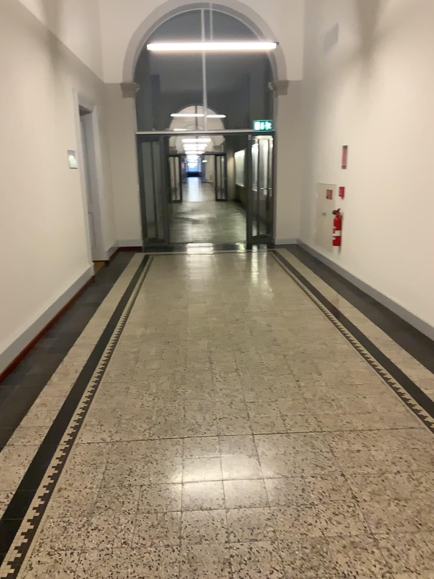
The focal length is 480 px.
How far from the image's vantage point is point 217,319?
4.83 m

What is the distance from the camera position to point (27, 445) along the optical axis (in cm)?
269

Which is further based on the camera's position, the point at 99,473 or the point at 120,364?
the point at 120,364

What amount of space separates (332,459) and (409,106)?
3.40 meters

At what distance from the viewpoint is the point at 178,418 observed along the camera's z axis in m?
2.96

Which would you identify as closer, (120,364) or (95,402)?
(95,402)

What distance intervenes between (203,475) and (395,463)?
98cm

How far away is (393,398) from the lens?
3172 mm

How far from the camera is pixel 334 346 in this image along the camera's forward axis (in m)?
4.10

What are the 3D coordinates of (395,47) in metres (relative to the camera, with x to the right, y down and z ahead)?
(1.72, -2.26, 4.62)

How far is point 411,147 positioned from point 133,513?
3.91 metres

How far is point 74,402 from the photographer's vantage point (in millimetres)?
3184

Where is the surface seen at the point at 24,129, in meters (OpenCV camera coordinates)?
(-1.71, -1.38, 4.30)

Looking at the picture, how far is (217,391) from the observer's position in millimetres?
3318

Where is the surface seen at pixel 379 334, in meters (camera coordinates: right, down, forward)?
(1.47, 0.46, 4.32)

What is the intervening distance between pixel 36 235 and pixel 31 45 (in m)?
1.78

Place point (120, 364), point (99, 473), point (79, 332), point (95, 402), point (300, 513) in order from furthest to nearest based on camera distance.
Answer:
point (79, 332)
point (120, 364)
point (95, 402)
point (99, 473)
point (300, 513)

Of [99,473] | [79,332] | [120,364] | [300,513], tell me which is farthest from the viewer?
[79,332]

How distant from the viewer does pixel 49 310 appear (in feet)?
16.0

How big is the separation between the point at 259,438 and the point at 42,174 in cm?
348

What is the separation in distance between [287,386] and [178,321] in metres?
1.69

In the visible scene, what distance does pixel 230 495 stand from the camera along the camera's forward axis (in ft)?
7.41

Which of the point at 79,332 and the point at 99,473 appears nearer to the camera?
the point at 99,473
